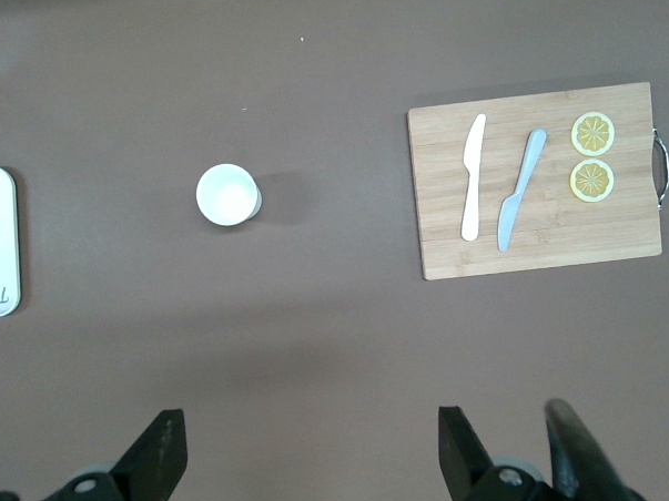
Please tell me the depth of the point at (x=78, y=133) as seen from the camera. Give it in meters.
Around 0.624 m.
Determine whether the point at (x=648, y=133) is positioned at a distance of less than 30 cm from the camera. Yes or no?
No
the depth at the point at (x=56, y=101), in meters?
It's roughly 0.624 m from the lens.
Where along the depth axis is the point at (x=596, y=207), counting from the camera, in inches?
The camera is 23.1 in from the point at (x=596, y=207).
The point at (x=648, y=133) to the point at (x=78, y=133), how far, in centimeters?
About 80.2 cm apart.
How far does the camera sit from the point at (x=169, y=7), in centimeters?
Its depth is about 61.4 cm.
